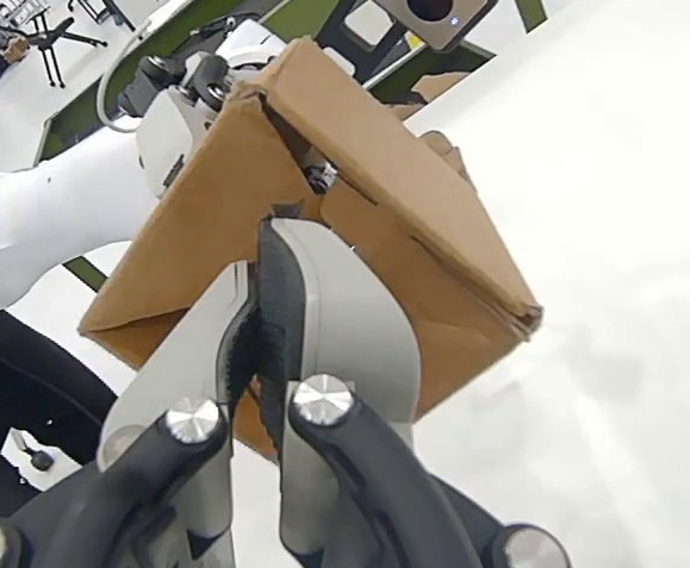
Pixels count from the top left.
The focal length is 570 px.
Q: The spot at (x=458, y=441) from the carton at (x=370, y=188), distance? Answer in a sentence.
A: Going straight from the spot at (x=458, y=441) to the carton at (x=370, y=188) covers 12.8 in.
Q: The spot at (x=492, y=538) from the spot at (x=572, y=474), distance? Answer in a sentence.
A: Going straight from the spot at (x=492, y=538) to the spot at (x=572, y=474) covers 12.6 in.
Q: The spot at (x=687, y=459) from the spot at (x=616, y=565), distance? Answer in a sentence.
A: Going straight from the spot at (x=687, y=459) to the spot at (x=616, y=565) covers 2.8 in.
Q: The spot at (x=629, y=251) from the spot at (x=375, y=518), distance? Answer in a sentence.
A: Going straight from the spot at (x=629, y=251) to the spot at (x=375, y=518) covers 16.1 in.
